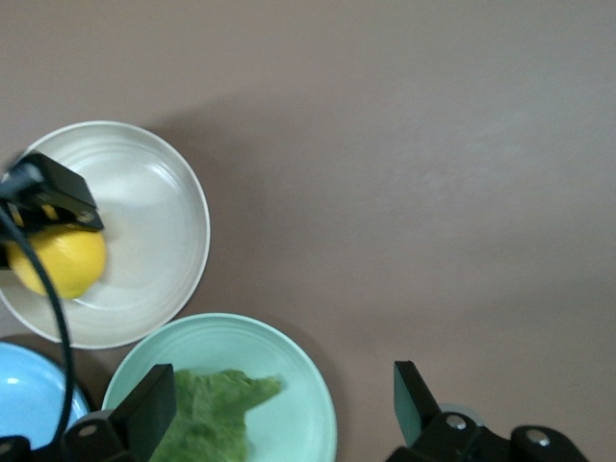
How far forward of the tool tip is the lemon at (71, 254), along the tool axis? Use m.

about 0.138 metres

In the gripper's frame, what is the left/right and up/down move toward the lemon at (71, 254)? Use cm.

left by 17.9 centimetres, then up by 2.6 centimetres

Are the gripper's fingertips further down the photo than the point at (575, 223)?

yes

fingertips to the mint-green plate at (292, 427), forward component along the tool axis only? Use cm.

about 13.1 centimetres

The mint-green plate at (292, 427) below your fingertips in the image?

yes

